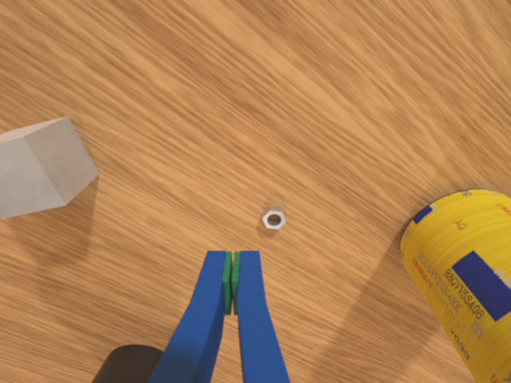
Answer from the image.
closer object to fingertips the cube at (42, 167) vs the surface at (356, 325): The cube at (42, 167)
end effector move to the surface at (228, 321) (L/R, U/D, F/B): Left: 0 inches, then down: 5 inches, then forward: 3 inches
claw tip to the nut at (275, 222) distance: 3 inches
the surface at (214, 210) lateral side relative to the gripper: Left
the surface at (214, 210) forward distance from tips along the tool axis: 3 inches
